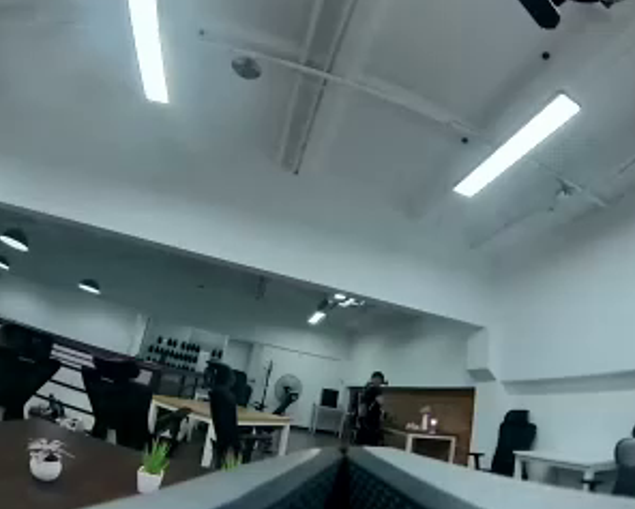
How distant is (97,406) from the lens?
1.612 metres

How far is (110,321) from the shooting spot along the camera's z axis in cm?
404.1

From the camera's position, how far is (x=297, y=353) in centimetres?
463.6

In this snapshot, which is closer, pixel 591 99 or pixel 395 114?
pixel 591 99

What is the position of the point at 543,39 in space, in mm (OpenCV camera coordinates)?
(1523, -1511, 1726)

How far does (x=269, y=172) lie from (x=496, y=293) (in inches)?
120.08

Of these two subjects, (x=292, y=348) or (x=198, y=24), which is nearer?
(x=198, y=24)

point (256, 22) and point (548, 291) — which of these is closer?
point (256, 22)

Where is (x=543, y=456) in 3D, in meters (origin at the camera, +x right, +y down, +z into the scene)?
(1.811, 1.591, 1.950)

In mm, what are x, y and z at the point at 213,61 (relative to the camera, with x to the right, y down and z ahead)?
(-921, -1719, 2599)

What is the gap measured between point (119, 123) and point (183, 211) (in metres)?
1.397

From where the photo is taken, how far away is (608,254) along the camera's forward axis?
2315mm

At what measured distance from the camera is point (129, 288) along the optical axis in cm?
423.0

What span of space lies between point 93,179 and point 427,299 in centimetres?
381.0

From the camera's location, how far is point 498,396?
3.195 m

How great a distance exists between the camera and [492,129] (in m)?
2.550

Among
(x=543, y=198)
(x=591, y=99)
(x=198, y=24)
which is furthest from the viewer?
(x=543, y=198)

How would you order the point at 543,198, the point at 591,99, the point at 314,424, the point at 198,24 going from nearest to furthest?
the point at 591,99 → the point at 198,24 → the point at 543,198 → the point at 314,424

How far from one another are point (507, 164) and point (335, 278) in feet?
6.164

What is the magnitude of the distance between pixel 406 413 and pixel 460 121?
4426 millimetres

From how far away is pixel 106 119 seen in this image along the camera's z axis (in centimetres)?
322.7

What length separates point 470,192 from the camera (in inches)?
97.49

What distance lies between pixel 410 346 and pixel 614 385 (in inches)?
125.69
